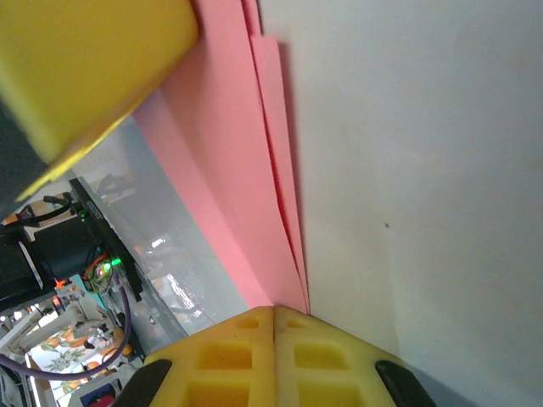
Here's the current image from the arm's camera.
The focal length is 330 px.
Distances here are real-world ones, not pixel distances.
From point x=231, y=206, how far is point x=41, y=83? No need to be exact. 0.05 m
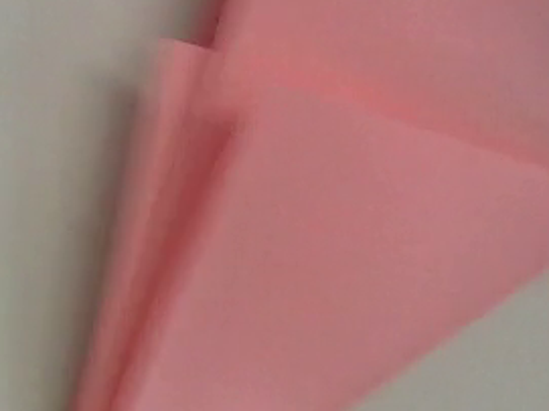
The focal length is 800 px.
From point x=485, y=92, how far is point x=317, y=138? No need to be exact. 0.03 m
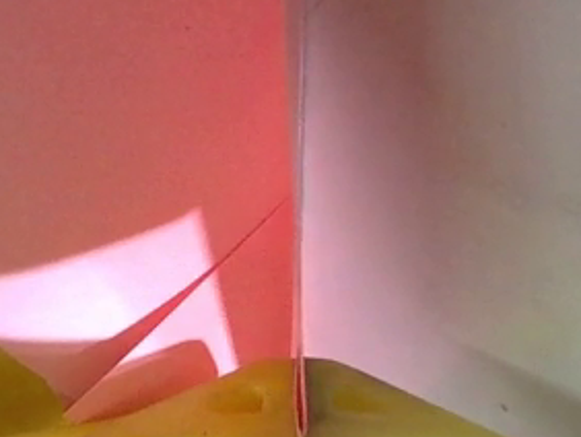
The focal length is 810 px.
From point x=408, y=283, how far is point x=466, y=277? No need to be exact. 0.01 m
